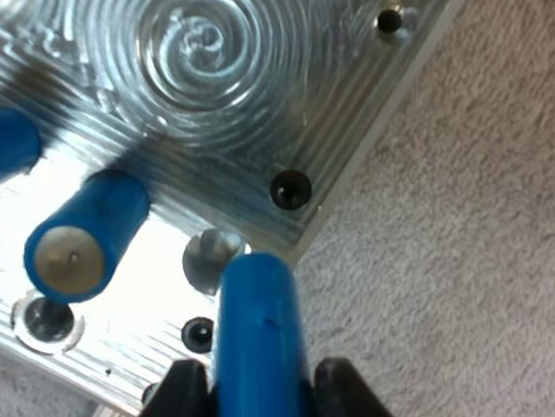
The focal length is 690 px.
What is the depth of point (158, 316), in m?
0.184
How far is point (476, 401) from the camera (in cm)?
25.0
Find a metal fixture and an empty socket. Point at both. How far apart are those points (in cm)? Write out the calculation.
Metal fixture: pixel (204, 32), depth ≈ 16.7 cm
Empty socket: pixel (212, 255), depth ≈ 18.0 cm
Difference in the image plane ≈ 5.5 cm
Depth difference = 18.0 − 16.7 = 1.3 cm
Distance = √(difference in the image plane² + depth difference²) = √(5.5² + 1.3²) = 5.7 cm
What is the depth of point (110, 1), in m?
0.166
